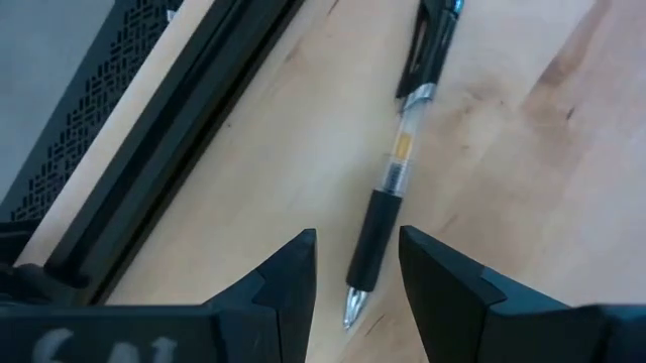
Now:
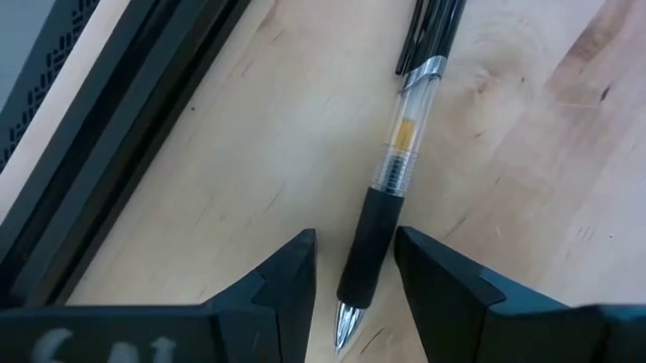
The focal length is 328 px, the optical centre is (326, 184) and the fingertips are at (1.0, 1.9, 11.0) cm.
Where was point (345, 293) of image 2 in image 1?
[353, 279]
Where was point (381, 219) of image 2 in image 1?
[383, 215]
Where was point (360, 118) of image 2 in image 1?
[367, 133]
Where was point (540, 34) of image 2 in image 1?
[515, 65]
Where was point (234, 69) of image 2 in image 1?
[264, 93]
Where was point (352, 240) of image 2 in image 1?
[359, 234]
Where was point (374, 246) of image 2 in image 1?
[377, 239]
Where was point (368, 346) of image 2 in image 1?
[373, 328]
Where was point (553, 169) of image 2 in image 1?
[529, 177]
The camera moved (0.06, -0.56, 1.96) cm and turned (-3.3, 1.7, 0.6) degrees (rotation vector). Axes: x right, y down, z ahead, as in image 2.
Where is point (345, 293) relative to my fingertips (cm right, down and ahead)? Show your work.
In image 1: (353, 279)
Lens distortion: small
Corrected for the turn = (353, 279) rotated by (3.3, -1.7, -0.6) degrees = (344, 258)
Disparity in y = 258 - 293 = -35 px
Pixels from centre = 258 - 184 = 74 px
Depth = (focal length × move down - pixels from centre × move ahead) / disparity = (328 × (-0.56) - 74 × 1.96) / (-35) = (-183.68 - 145.04) / (-35) = -328.72 / (-35) = 9.4 cm
Right of the camera = (x - centre x) × depth / focal length = (345 - 326) × 9.4 / 328 = 0.5 cm
Down from the camera = (y - centre y) × depth / focal length = (293 - 184) × 9.4 / 328 = 3.1 cm
Offset = (right, down, depth) - fingertips = (0.5, 3.1, 9.4) - (1.0, 1.9, 11.0) = (-0.5, 1.2, -1.6) cm
Between the fingers? yes
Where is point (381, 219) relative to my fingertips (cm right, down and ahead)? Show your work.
In image 1: (383, 215)
Lens distortion: small
Corrected for the turn = (383, 215) rotated by (3.3, -1.7, -0.6) degrees = (373, 195)
Disparity in y = 195 - 219 = -24 px
Pixels from centre = 195 - 184 = 11 px
Depth = (focal length × move down - pixels from centre × move ahead) / disparity = (328 × (-0.56) - 11 × 1.96) / (-24) = (-183.68 - 21.56) / (-24) = -205.24 / (-24) = 8.6 cm
Right of the camera = (x - centre x) × depth / focal length = (381 - 326) × 8.6 / 328 = 1.4 cm
Down from the camera = (y - centre y) × depth / focal length = (219 - 184) × 8.6 / 328 = 0.9 cm
Offset = (right, down, depth) - fingertips = (1.4, 0.9, 8.6) - (1.0, 1.9, 11.0) = (0.4, -1.0, -2.4) cm
Between the fingers? maybe
